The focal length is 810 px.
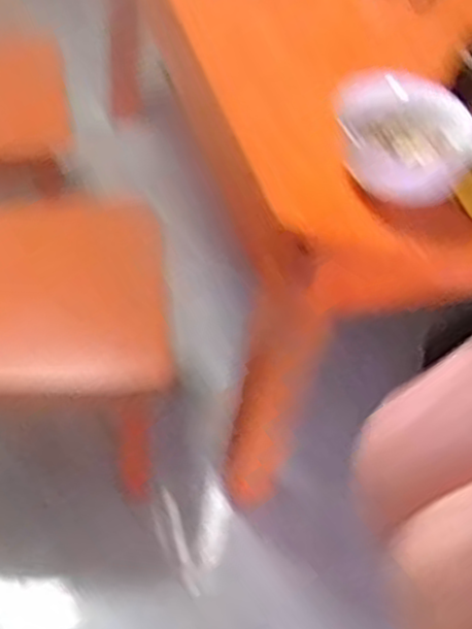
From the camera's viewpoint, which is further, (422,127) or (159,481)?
(159,481)

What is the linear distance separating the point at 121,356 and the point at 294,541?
20.21 inches

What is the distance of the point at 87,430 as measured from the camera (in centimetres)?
150.7

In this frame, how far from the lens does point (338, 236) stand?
1038mm

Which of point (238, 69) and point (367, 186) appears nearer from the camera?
point (367, 186)

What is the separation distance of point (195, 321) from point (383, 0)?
0.730 meters

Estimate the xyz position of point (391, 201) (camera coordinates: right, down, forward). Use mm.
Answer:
(194, -141, 1005)

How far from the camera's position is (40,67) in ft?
7.182

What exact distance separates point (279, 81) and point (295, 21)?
0.124 meters

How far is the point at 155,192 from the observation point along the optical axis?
2.177 meters

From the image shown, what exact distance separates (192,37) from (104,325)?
464 millimetres

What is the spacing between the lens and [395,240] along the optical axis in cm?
100.2

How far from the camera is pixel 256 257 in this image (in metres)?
1.167

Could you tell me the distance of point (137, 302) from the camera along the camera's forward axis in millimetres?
1245

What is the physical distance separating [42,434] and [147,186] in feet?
2.930

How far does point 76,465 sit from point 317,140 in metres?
0.787

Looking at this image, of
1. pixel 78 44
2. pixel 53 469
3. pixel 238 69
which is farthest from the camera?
pixel 78 44

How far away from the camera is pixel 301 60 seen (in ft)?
4.199

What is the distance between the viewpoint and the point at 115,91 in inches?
81.65

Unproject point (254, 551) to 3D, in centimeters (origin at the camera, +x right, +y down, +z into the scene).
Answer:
(3.4, 44.2, 154.7)

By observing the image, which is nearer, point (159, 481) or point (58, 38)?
point (159, 481)

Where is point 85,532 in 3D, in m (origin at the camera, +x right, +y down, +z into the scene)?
(-0.287, 0.413, 1.569)

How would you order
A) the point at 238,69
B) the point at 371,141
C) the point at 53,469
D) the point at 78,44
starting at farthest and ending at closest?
the point at 78,44 > the point at 53,469 > the point at 238,69 > the point at 371,141
